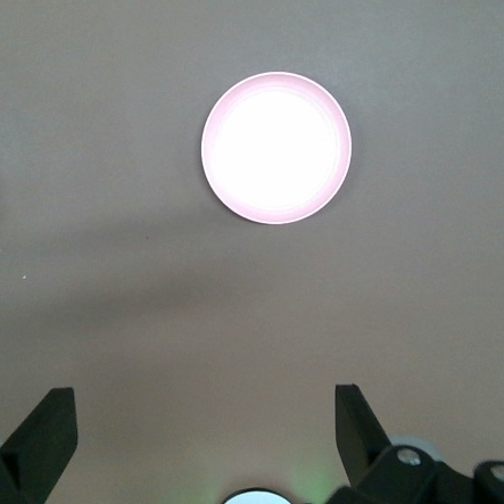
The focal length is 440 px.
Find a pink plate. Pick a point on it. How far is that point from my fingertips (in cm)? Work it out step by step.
Where the fingertips would meet: pixel (205, 393), depth ≈ 16.4 cm
Pink plate: pixel (277, 147), depth ≈ 59.5 cm
Forward = object depth - fingertip depth = 59.5 - 16.4 = 43.1 cm
Right of the fingertips ≈ 6.8 cm
Down from the fingertips ≈ -17.5 cm
Total distance = sqrt(forward^2 + right^2 + down^2) = sqrt(43.1^2 + 6.8^2 + (-17.5)^2) = 47.0 cm
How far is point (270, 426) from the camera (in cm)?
68.5
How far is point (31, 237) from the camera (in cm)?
62.7
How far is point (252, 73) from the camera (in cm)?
58.3
